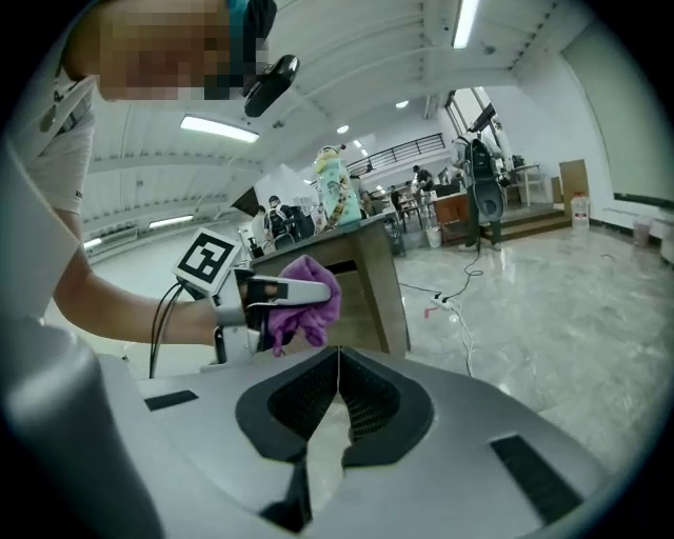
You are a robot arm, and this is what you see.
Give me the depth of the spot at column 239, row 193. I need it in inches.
145.6 inches

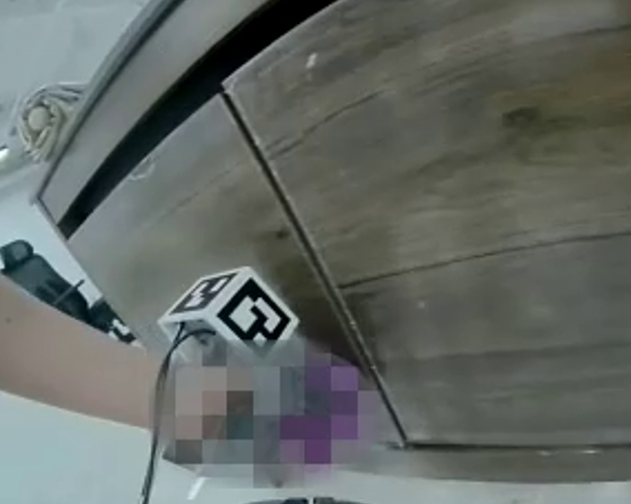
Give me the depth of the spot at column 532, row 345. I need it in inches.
9.9 inches

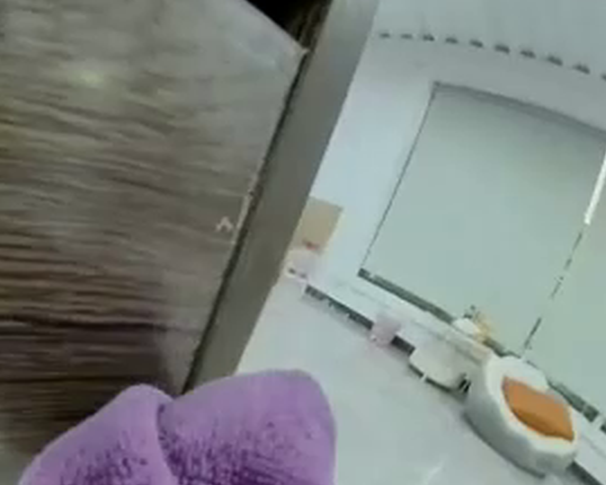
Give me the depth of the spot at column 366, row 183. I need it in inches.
147.5 inches

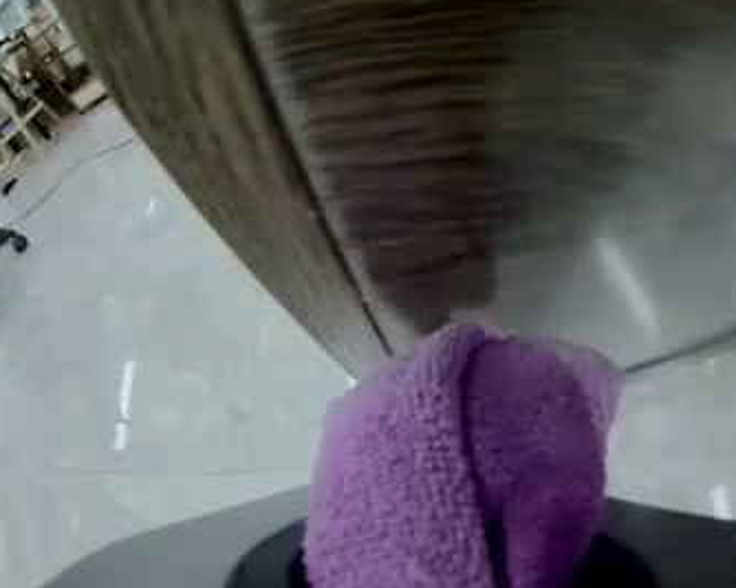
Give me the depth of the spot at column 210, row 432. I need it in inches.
19.5 inches

